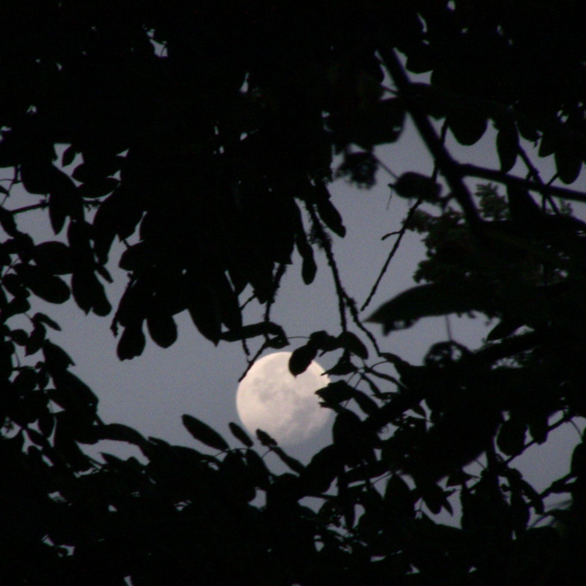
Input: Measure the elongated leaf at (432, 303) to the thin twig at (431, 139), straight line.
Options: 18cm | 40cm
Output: 18cm
